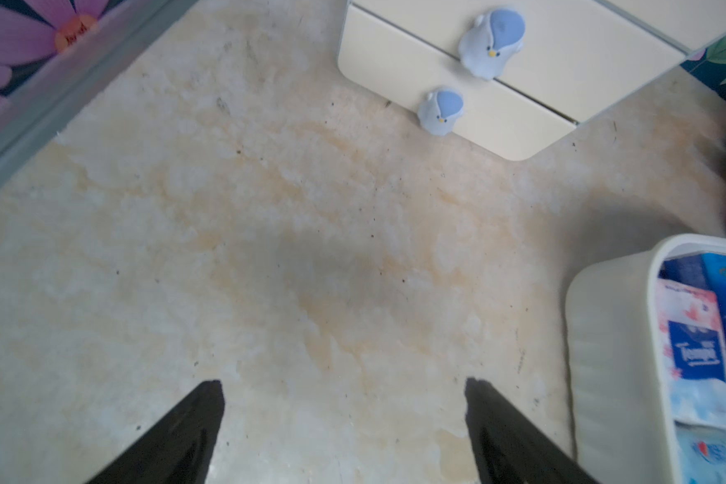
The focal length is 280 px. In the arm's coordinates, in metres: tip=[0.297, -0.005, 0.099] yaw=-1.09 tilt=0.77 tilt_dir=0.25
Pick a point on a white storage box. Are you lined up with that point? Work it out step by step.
White storage box: at (624, 436)
Where the gripper would land if it went straight down: (321, 360)
Error right in the image ≈ 0.171 m
Error up in the image ≈ -0.038 m
Image right, in the arm's axes = (cos(yaw), sin(yaw)) = (cos(-1.09), sin(-1.09)) = (0.462, -0.887)
Image up, in the arm's axes = (-sin(yaw), cos(yaw)) = (0.887, 0.462)
Move = error right * image right + error up * image up = 0.171 * (0.462, -0.887) + (-0.038) * (0.887, 0.462) = (0.045, -0.169) m
New position = tip + move = (0.297, -0.005) + (0.045, -0.169) = (0.342, -0.174) m
Length of the move = sqrt(0.045^2 + (-0.169)^2) = 0.175 m
Lined up (within 0.02 m)? 0.175 >= 0.02, so no
